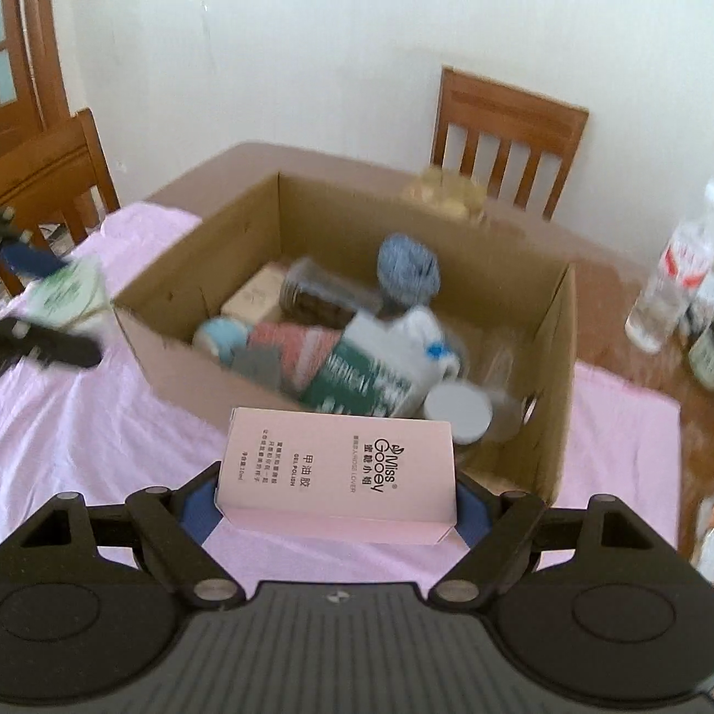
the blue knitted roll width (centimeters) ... 5.4
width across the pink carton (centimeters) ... 3.8
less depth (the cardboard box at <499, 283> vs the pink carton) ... pink carton
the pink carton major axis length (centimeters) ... 6.9
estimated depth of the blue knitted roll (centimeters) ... 29.7
